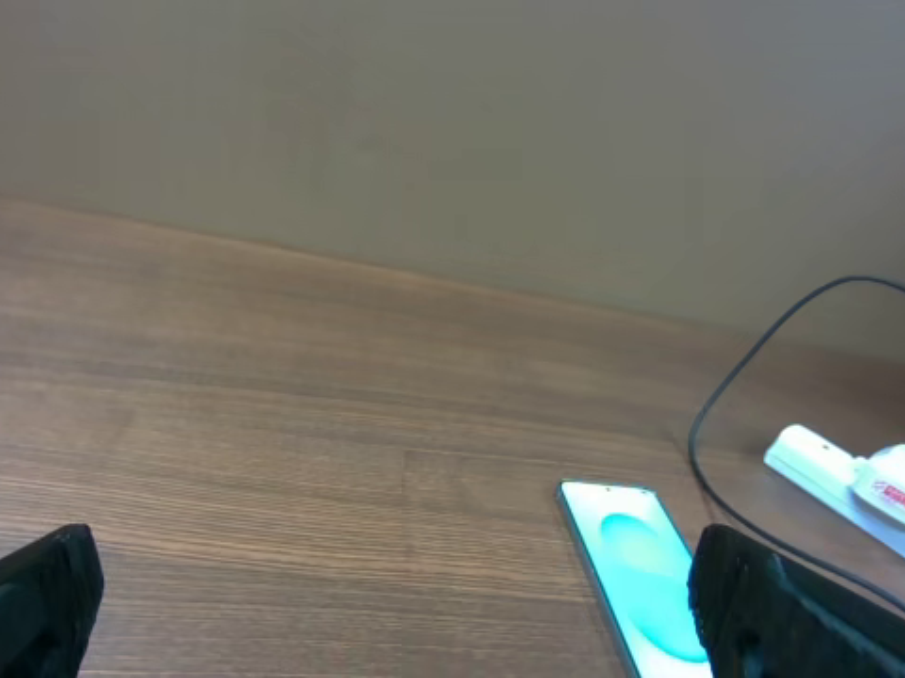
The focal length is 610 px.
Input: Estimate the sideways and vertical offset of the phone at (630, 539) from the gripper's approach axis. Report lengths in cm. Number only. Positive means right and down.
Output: +13.5, +19.1
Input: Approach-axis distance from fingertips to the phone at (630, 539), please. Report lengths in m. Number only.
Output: 0.201
